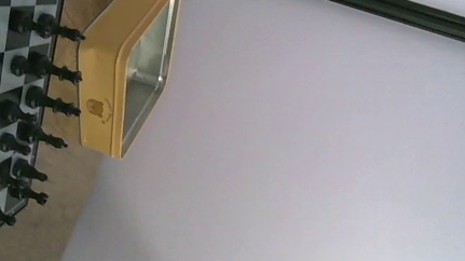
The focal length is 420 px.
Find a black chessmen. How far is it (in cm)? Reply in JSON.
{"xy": [35, 97], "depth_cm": 34.6}
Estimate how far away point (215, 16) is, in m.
0.777
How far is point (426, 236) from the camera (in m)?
0.683
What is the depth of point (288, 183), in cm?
71.6
